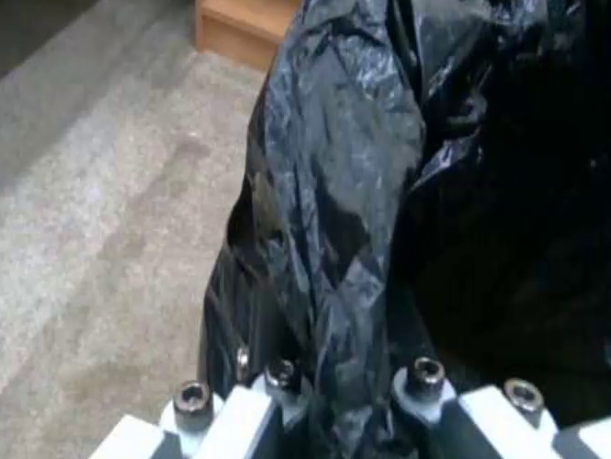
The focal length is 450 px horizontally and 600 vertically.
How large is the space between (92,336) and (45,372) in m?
0.05

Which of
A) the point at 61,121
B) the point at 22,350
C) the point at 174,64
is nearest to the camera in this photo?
the point at 22,350

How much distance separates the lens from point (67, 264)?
1.730ft

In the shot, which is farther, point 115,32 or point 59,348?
point 115,32

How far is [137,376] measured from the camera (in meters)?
0.47

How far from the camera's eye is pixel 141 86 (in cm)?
75.0

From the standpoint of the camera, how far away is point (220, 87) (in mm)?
788

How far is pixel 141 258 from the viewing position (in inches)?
21.77

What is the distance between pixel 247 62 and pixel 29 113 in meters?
0.37

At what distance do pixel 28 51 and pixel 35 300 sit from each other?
42.0 centimetres

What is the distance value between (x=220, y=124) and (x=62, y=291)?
1.057ft

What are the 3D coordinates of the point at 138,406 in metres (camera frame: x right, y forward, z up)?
(-0.173, 0.449, -0.137)

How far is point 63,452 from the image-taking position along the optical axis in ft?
1.34

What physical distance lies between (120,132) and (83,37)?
228 mm

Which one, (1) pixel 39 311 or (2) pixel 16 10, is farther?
(2) pixel 16 10

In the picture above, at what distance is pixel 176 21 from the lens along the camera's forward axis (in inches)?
34.78

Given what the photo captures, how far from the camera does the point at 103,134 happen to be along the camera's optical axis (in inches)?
26.29

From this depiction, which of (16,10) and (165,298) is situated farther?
(16,10)

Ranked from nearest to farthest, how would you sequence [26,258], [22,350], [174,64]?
[22,350] → [26,258] → [174,64]

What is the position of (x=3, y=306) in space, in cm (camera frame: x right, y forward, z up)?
(-33.9, 48.1, -6.5)

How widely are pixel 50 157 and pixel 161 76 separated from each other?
0.22 meters

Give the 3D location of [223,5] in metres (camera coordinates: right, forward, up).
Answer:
(-0.147, 0.815, 0.300)

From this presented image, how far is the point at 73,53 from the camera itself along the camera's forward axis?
0.77 metres
